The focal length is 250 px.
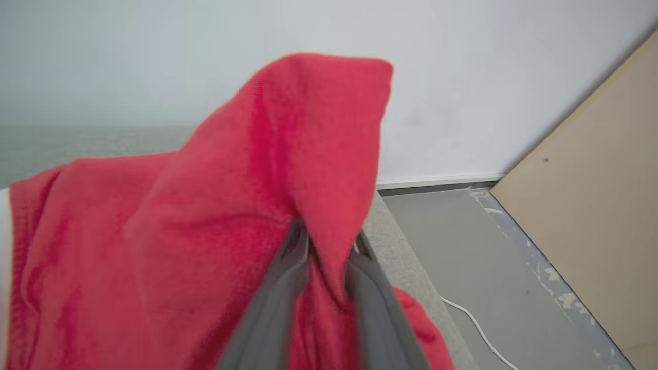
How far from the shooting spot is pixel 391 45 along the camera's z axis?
0.40 meters

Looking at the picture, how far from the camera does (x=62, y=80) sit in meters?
0.29

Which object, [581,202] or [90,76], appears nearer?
[90,76]

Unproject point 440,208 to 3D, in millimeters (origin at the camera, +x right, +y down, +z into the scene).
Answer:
(367, 13, 827)

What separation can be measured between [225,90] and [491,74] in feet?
1.69

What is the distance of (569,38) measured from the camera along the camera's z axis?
494mm

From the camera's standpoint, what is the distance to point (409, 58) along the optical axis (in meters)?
0.42

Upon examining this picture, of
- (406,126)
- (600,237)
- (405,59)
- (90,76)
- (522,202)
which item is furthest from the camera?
(522,202)

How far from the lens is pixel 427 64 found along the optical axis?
44.4 centimetres

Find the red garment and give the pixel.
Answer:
[205, 232]

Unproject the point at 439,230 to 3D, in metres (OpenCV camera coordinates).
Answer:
(0.332, 0.078, 0.755)

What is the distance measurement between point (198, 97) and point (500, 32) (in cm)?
52.3

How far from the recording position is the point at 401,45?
40.0 cm

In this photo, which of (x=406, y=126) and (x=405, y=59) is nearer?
(x=405, y=59)

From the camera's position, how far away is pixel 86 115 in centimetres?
32.7

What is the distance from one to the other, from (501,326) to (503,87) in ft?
1.84

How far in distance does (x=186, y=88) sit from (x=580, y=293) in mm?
1112

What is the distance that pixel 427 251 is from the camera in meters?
0.69
